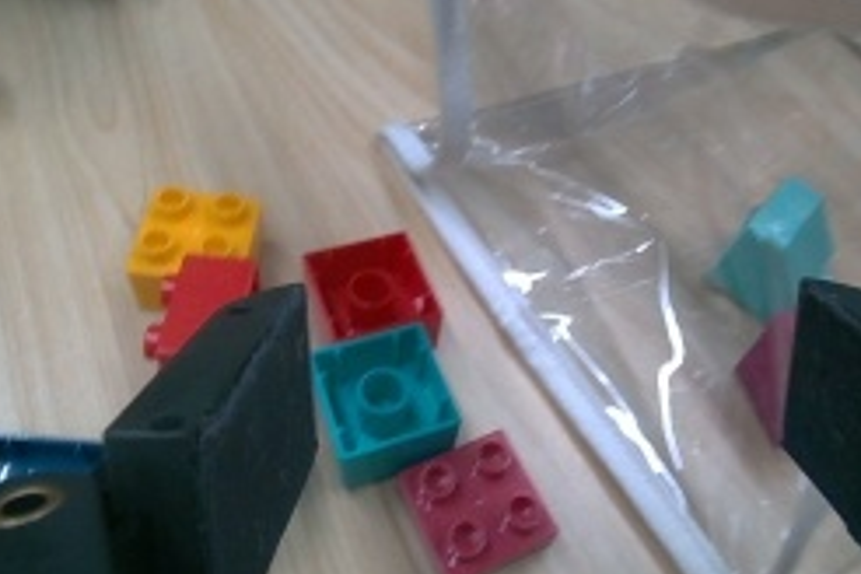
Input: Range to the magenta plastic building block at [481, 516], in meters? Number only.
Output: 0.191
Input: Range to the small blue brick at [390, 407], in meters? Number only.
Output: 0.191
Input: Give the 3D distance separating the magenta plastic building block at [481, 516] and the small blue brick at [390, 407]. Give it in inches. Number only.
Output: 1.4
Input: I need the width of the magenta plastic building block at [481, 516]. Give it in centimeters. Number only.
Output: 3.0
